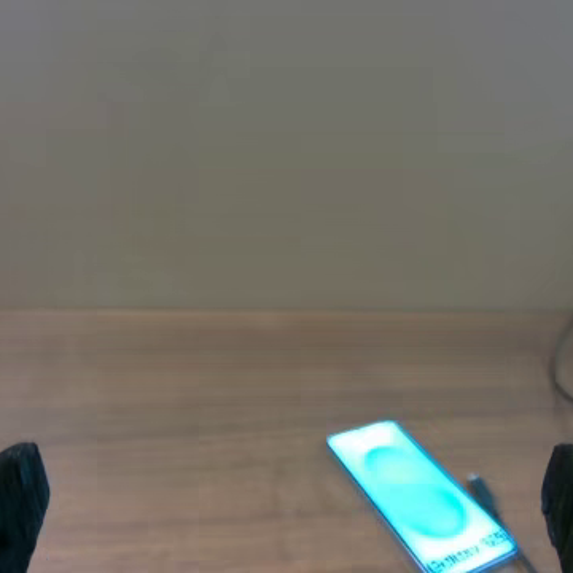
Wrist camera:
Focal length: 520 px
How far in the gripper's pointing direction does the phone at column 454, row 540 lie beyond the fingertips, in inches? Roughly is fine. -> 6 inches.
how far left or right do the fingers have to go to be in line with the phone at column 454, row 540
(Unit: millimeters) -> Right by 101 millimeters.
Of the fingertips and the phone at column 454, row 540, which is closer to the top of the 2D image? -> The fingertips.
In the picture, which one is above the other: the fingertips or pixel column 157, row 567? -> The fingertips.
